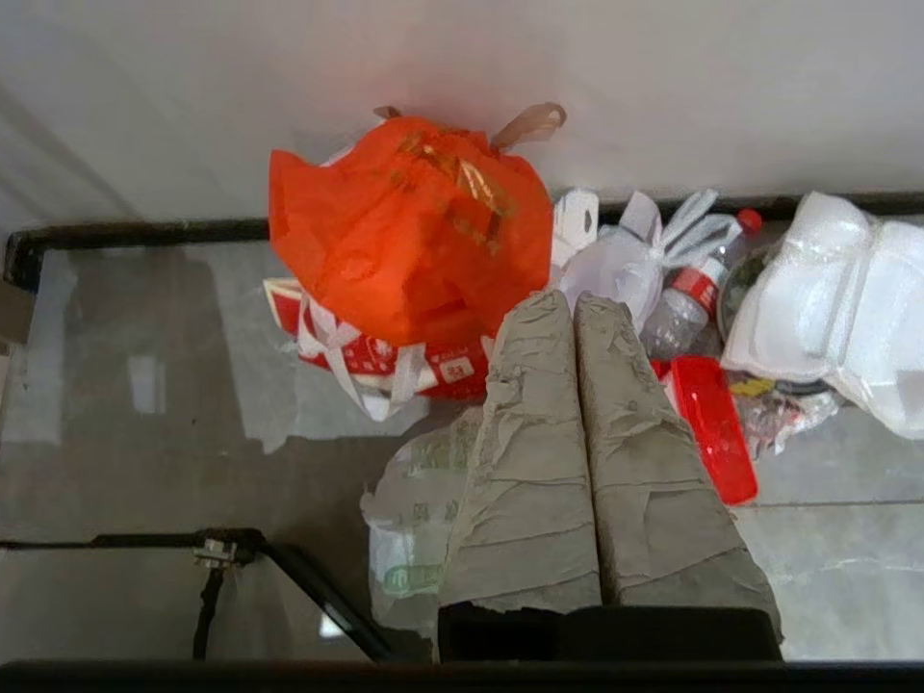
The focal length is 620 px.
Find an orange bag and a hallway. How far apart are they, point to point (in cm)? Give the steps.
Orange bag: pixel (407, 222), depth ≈ 50.0 cm
Hallway: pixel (859, 578), depth ≈ 68.5 cm
Difference across the image ≈ 58.9 cm
Depth difference = 68.5 - 50.0 = 18.5 cm
Distance = √(difference across the image² + depth difference²) = √(58.9² + 18.5²) = 61.7 cm
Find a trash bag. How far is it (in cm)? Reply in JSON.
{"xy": [412, 520], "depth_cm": 56.5}
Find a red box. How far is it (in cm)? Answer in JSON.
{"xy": [716, 432], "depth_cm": 67.6}
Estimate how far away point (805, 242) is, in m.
0.65
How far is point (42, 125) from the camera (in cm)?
58.8
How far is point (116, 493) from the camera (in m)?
0.74
